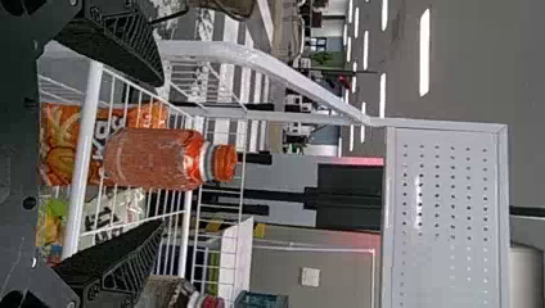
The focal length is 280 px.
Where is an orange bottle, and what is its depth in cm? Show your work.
Pixel: (156, 158)
Endpoints: (104, 157), (235, 161)
Size in the image = sqrt((235 - 104)**2 + (161 - 157)**2) = 131 px
Actual size ~ 13.4 cm
Distance from the camera = focal length * actual size / size in the image = 280 * 13.4 / 131 = 28.6 cm
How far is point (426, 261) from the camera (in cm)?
44.3
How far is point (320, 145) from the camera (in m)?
9.359
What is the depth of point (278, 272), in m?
2.048
